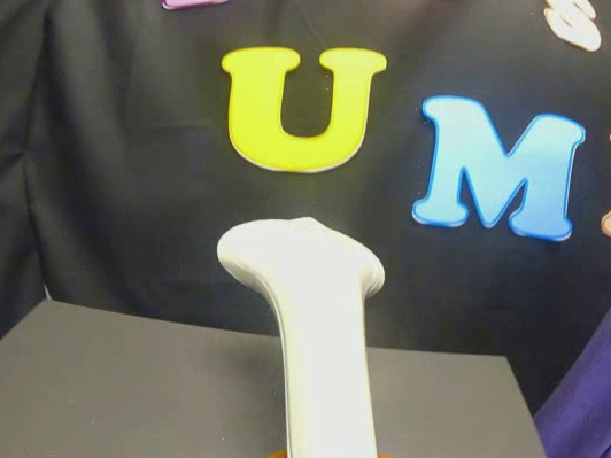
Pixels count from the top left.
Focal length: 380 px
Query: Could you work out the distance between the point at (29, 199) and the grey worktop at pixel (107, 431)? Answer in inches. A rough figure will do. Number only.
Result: 25
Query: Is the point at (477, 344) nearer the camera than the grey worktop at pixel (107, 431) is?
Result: No.
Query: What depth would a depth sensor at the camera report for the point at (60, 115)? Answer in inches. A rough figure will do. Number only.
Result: 24
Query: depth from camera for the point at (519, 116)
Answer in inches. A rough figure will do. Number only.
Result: 26
